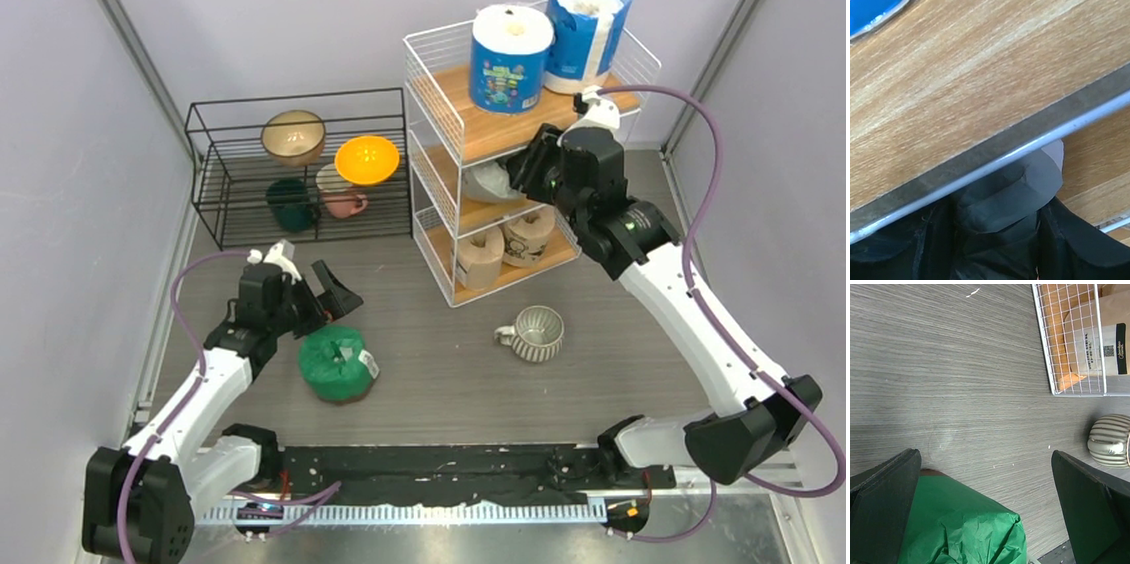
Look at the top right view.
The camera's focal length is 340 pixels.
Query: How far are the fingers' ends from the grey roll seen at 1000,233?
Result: about 3.3 centimetres
